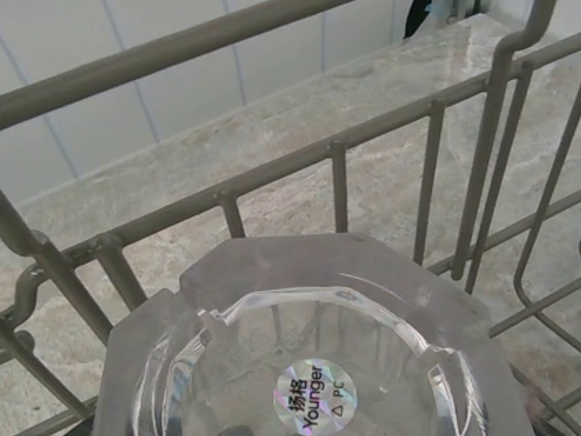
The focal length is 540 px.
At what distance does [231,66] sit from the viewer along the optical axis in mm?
456

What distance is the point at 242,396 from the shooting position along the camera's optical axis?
3.86 inches

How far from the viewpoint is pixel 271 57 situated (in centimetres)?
47.1

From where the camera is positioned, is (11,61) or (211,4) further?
(211,4)

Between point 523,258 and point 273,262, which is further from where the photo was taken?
point 523,258

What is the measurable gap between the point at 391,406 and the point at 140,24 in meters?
0.368

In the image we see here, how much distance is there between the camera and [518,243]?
0.305m

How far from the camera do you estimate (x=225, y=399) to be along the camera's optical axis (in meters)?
0.097

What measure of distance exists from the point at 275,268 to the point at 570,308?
232 mm

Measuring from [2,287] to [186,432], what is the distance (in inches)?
10.89

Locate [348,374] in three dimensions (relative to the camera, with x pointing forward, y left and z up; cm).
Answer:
(9.7, -1.1, -2.9)

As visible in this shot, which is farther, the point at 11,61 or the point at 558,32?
the point at 558,32

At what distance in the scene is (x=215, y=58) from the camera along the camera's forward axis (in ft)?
1.454

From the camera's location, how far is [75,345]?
0.940 ft

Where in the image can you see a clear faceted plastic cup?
(311,393)

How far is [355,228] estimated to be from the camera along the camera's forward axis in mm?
324

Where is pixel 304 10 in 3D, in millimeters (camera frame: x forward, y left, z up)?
(95, -2, 36)

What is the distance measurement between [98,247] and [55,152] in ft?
1.096
